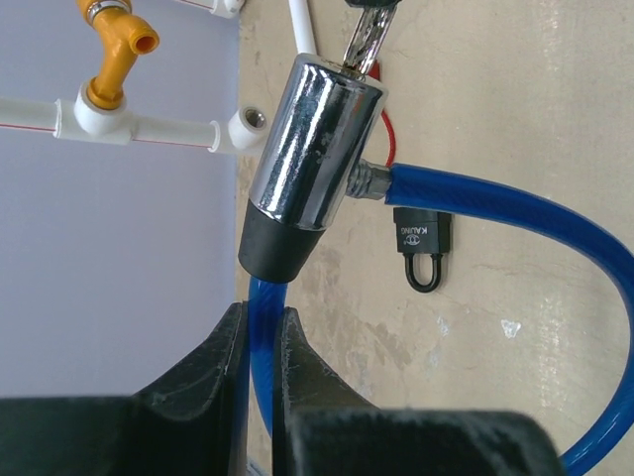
* **less depth (the surface at (320, 181) vs the surface at (186, 231)):** The surface at (320, 181).
* **the surface at (186, 231) → the surface at (59, 74) length:** 320 millimetres.
* **the surface at (216, 118) distance to camera:** 791 millimetres.
